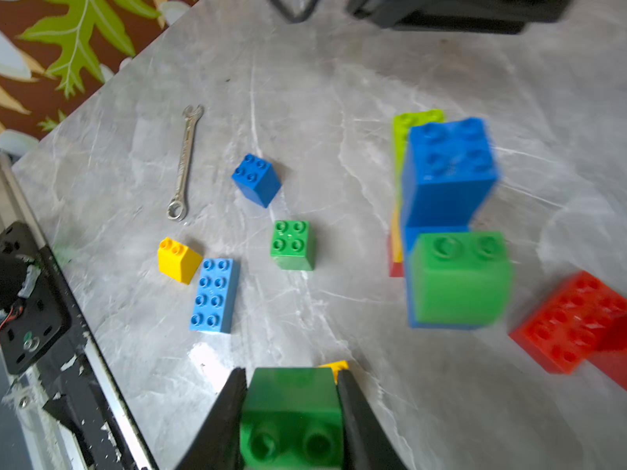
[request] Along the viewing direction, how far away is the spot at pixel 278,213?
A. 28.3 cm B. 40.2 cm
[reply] A. 28.3 cm
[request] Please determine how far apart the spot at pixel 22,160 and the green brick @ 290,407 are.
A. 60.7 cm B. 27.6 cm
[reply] A. 60.7 cm
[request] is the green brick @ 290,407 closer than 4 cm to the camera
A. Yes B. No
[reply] B. No
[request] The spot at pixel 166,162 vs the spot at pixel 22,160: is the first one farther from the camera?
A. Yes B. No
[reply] B. No
